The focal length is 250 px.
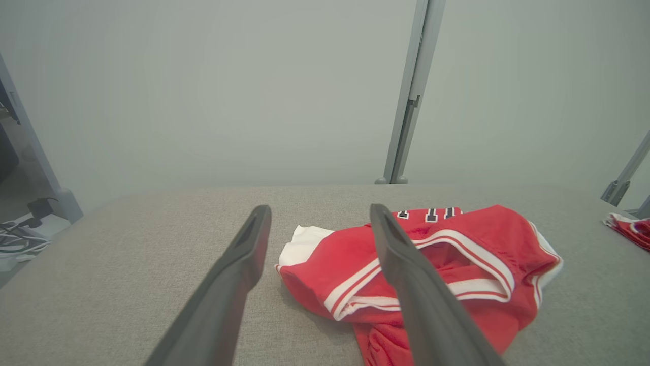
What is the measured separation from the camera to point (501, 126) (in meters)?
0.78

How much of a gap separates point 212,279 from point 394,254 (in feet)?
0.18

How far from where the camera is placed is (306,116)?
68.9 cm

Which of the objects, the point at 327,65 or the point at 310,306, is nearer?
the point at 310,306

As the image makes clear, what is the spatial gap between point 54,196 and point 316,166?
76.7 cm

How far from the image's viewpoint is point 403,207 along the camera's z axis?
428mm

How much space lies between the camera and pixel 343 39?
1.991ft

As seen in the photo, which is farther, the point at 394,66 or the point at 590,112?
the point at 590,112

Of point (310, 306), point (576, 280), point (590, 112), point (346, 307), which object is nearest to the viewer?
point (346, 307)

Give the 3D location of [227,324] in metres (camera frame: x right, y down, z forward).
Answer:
(-0.025, 0.033, 0.064)

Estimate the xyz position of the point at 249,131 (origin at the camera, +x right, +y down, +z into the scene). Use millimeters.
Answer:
(-206, -172, 685)

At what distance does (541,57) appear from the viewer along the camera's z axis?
2.238 feet

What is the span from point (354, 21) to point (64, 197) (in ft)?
3.07

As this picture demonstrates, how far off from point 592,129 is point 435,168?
0.58m

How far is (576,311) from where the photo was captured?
0.854 feet

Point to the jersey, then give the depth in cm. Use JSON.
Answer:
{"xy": [487, 229], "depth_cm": 25.1}

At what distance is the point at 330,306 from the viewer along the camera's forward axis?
8.16 inches

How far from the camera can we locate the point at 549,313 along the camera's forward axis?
0.26 metres
